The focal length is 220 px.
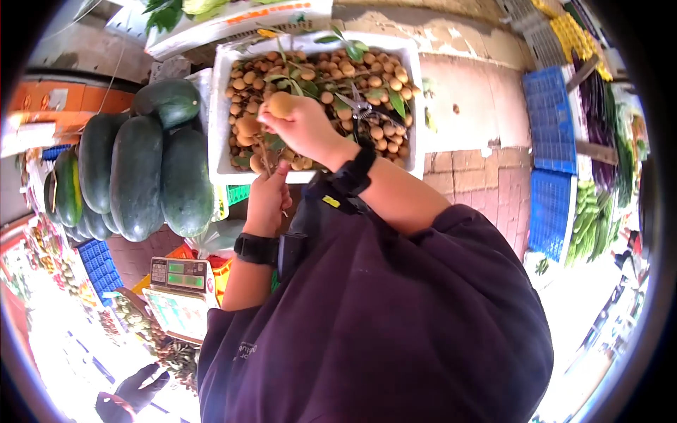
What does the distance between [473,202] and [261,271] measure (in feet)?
3.793

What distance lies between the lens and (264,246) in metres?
0.270

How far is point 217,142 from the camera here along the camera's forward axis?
0.491m

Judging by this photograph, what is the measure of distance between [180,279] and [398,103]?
0.784m

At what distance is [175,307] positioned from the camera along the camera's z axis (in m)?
0.534

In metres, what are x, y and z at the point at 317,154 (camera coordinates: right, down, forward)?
(-0.007, -0.058, 0.225)

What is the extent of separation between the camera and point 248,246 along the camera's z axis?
0.261 meters

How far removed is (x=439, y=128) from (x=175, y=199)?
3.317ft

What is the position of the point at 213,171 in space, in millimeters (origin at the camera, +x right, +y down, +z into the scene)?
(-291, -101, 511)

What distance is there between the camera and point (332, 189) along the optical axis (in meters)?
0.269

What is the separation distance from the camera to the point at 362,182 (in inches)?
8.98

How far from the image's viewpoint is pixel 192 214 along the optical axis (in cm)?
43.5

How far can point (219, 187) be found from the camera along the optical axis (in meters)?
0.539

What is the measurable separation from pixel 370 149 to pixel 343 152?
0.031 m

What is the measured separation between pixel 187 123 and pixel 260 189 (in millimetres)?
395

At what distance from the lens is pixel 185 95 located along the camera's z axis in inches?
15.46

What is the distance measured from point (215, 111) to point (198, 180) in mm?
176

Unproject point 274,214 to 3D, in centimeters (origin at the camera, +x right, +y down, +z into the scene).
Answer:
(-6.7, 0.6, 28.5)
